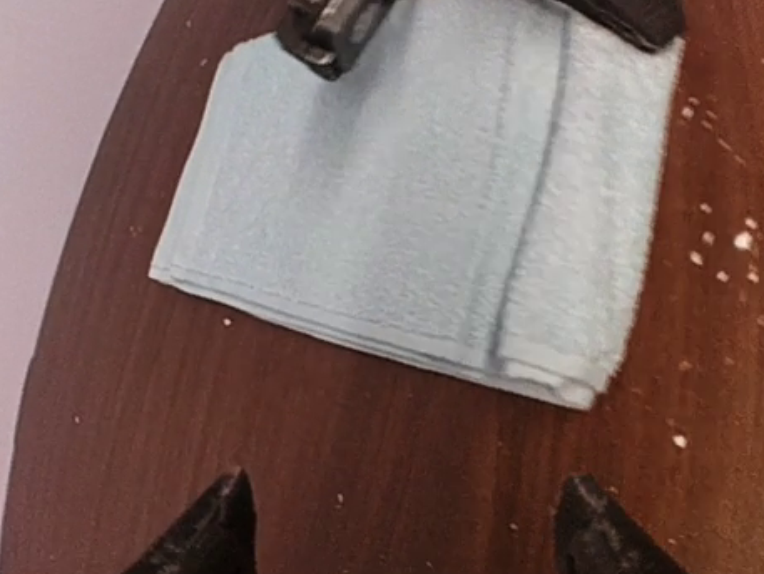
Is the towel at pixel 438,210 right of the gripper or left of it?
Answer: Right.
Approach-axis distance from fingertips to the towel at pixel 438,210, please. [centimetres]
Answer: 12.2 centimetres.
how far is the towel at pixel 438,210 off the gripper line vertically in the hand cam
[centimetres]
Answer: 0.5 centimetres up.
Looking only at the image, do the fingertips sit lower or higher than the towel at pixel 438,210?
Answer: Lower.
